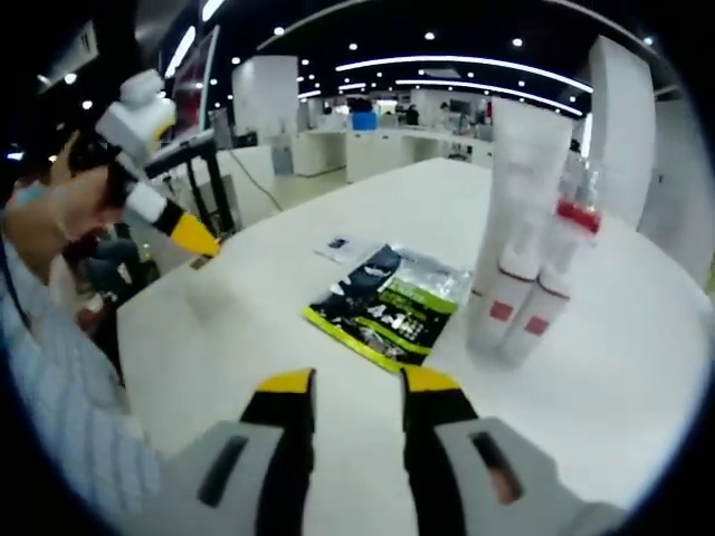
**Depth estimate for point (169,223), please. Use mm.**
142 mm from the camera.

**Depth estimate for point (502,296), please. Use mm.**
136 mm from the camera.

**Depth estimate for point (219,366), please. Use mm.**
167 mm from the camera.

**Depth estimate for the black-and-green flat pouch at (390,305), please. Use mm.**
222 mm from the camera.

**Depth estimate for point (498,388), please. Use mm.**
143 mm from the camera.

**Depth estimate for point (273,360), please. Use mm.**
178 mm from the camera.

